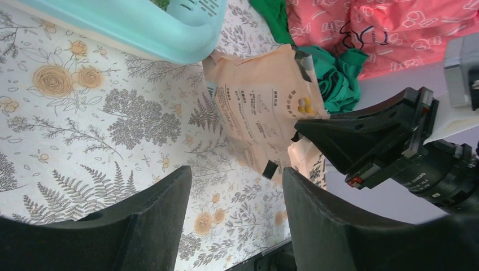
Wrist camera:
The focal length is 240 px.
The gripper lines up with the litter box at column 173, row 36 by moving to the left.
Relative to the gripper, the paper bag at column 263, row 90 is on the right.
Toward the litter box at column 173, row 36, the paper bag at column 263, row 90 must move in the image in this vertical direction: up.
